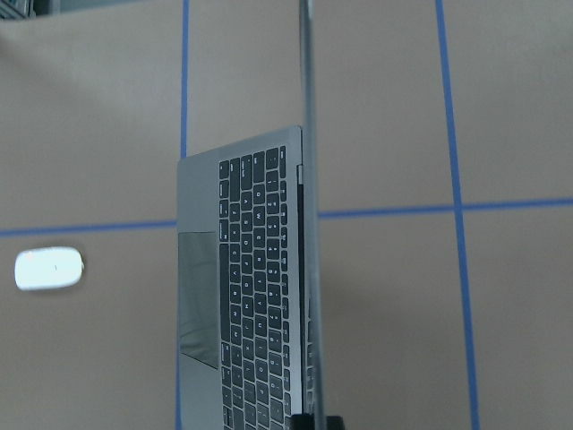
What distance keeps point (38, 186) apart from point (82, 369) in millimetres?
277

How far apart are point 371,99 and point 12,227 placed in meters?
0.55

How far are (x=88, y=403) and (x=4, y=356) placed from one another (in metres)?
0.15

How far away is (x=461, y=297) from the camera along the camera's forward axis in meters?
0.51

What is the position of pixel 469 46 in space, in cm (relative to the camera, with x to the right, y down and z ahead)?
(24.3, -22.7, 55.1)

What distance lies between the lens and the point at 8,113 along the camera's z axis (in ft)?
2.14

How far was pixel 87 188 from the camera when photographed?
1.998 feet

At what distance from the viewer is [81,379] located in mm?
571

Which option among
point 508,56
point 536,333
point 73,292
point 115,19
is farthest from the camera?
point 115,19

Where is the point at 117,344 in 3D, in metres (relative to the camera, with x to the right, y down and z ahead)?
(-0.231, 0.175, 0.569)

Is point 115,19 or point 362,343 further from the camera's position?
point 115,19

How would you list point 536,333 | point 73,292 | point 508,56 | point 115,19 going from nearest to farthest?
point 536,333, point 508,56, point 73,292, point 115,19

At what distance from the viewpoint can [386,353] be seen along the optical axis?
0.51 metres

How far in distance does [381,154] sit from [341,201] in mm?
81

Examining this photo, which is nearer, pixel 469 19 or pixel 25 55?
pixel 469 19

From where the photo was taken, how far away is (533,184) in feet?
1.69

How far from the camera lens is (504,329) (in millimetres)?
500

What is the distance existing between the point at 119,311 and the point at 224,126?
295mm

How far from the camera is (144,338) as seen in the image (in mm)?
564

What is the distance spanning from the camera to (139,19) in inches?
25.23

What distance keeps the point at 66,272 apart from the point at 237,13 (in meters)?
0.45

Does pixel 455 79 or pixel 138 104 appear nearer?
pixel 455 79

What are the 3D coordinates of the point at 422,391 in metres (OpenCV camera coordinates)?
(0.164, 0.211, 0.501)
